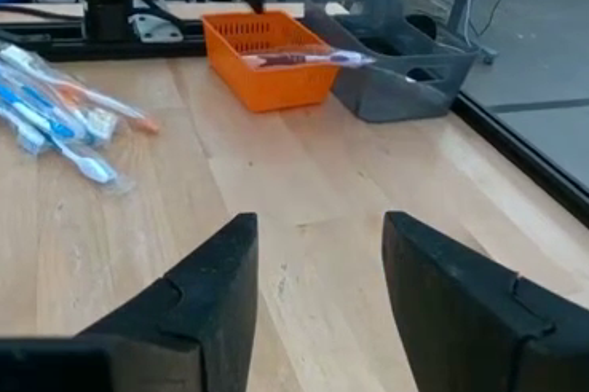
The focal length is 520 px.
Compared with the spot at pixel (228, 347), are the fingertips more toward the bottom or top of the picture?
Top.
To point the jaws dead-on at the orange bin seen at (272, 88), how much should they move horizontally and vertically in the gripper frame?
Left by 8 millimetres / down by 75 millimetres.
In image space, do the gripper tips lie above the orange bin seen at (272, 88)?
No.
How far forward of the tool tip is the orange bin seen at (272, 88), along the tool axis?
411 millimetres.
